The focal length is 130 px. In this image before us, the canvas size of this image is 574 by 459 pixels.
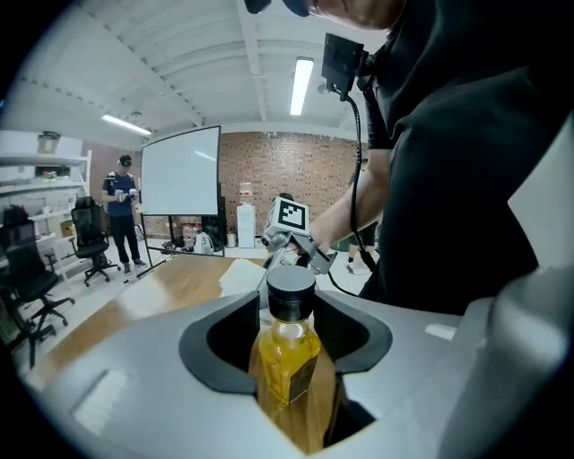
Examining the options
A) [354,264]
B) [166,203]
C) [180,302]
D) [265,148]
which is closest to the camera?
[180,302]

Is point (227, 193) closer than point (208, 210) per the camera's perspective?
No

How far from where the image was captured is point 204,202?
47.93 inches

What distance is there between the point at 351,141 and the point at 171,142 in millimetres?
3525

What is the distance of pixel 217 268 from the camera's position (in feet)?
1.524

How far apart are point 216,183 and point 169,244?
7.569 ft

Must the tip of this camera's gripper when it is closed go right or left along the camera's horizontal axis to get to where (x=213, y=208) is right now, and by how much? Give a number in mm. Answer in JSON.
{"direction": "left", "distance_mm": 733}

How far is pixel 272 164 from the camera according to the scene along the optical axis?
274.2cm

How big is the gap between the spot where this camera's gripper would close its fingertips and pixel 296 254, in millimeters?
121

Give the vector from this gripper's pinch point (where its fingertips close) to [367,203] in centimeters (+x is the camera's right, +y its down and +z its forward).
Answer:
(16.9, -10.5, 16.0)

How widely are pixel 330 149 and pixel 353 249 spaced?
2283 millimetres

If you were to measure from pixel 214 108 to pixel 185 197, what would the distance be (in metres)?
2.444

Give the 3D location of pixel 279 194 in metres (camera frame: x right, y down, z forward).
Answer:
(-0.160, -0.674, 2.821)

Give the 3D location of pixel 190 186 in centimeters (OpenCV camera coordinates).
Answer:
(-97.1, -41.1, 116.8)

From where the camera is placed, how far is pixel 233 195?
2760mm

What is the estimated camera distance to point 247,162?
8.844ft

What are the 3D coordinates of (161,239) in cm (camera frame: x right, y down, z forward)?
(-324.0, 34.3, 276.6)

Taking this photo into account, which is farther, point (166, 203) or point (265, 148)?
point (265, 148)

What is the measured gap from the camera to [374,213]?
10.83 inches

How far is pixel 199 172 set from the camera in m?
1.152

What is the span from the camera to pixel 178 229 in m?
2.712

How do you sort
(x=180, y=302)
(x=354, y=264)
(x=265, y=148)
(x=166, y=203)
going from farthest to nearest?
(x=265, y=148)
(x=354, y=264)
(x=166, y=203)
(x=180, y=302)

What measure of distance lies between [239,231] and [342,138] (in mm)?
3175

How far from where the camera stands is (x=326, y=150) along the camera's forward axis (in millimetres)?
2785

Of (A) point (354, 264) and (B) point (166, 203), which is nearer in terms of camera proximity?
(B) point (166, 203)

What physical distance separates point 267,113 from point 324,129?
134.5 centimetres

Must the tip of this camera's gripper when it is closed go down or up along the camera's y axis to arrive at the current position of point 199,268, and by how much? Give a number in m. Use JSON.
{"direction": "down", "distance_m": 0.104}
